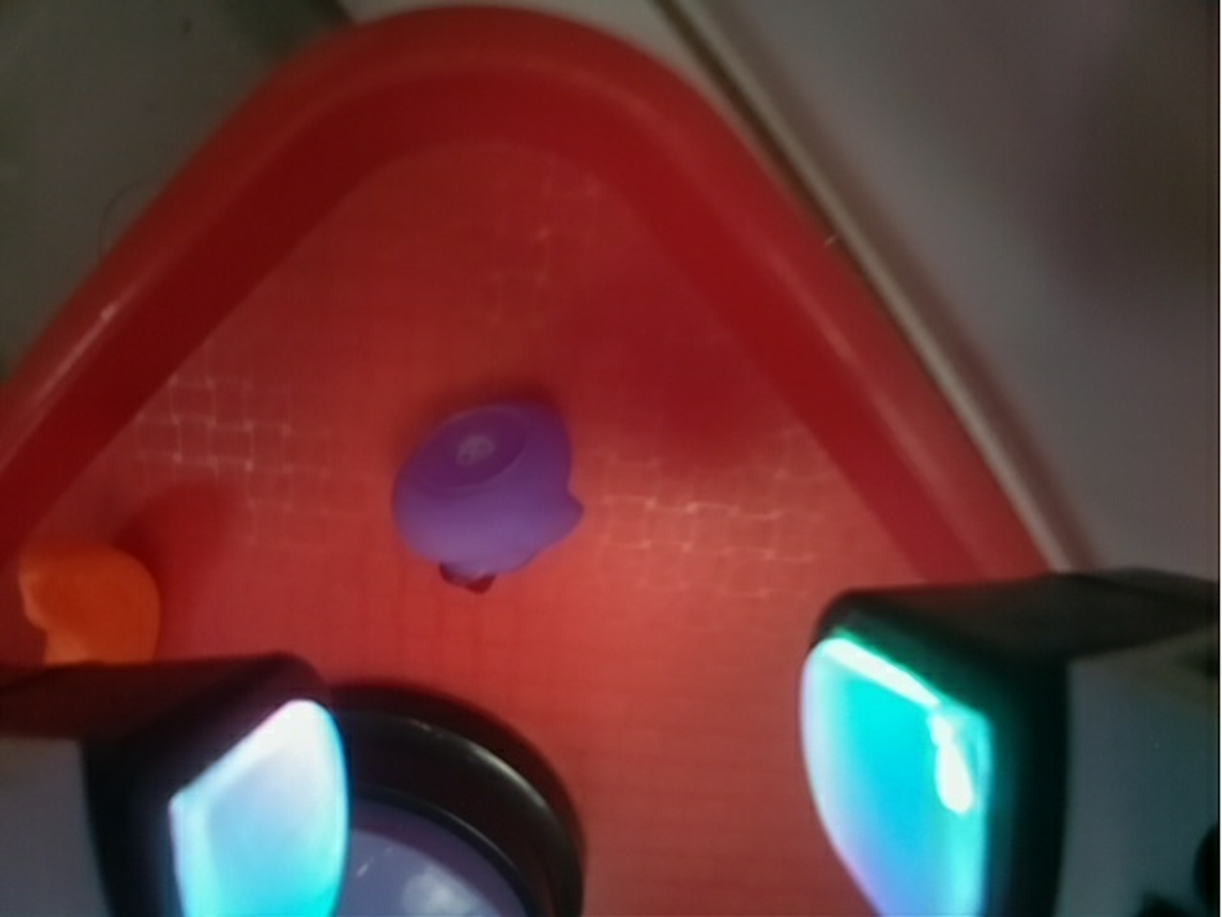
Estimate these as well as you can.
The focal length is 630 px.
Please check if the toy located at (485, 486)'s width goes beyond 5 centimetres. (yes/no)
No.
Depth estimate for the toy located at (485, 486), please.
10.1 centimetres.
